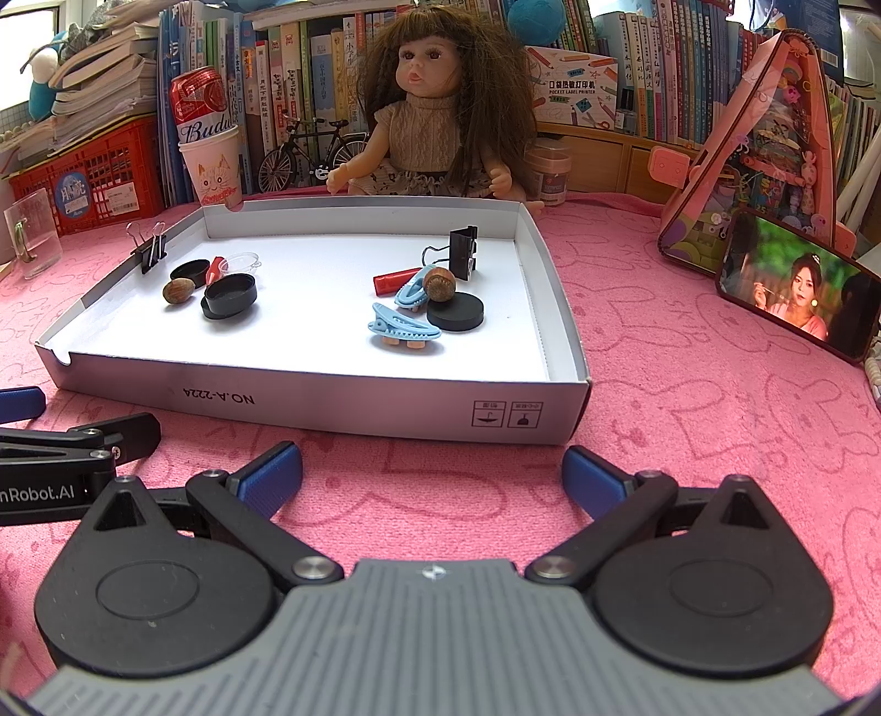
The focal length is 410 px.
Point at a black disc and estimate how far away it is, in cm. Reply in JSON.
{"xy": [460, 314], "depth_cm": 22.9}
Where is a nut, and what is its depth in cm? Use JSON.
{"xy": [439, 282], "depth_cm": 23.0}
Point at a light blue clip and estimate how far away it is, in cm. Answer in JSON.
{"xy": [396, 326], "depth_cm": 21.2}
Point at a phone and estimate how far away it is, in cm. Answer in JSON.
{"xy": [775, 272], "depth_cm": 24.4}
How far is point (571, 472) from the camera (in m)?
0.138
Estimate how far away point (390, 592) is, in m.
0.049
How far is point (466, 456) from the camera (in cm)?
16.2
